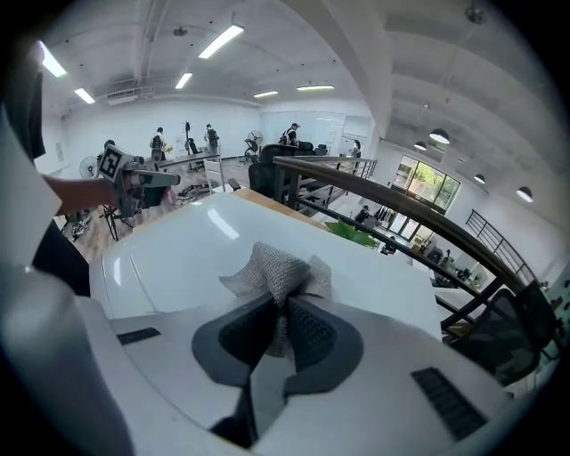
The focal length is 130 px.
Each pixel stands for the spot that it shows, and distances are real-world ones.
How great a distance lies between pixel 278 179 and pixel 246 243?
2.744ft

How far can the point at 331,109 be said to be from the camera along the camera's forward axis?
3729mm

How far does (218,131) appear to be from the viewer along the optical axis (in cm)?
457.9

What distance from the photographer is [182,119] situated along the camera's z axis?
341.8cm

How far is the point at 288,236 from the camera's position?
201 mm

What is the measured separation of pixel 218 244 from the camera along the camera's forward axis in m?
0.172

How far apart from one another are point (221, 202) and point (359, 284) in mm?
278

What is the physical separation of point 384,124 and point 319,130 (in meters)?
2.490

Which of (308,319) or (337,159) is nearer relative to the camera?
(308,319)

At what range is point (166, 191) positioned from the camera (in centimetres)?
26.6

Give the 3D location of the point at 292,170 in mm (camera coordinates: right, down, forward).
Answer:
(53, -358, 807)

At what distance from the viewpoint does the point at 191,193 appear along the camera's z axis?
2452 mm

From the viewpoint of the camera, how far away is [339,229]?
17.68 inches

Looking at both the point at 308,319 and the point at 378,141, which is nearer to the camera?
the point at 308,319

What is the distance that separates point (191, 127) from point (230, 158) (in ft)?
7.065

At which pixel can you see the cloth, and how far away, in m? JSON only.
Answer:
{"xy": [277, 272], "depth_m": 0.102}

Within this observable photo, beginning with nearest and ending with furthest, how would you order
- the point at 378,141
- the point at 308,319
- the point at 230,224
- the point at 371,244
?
1. the point at 308,319
2. the point at 230,224
3. the point at 371,244
4. the point at 378,141

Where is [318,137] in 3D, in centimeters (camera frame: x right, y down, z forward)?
(131.2, -345.5, 453.6)
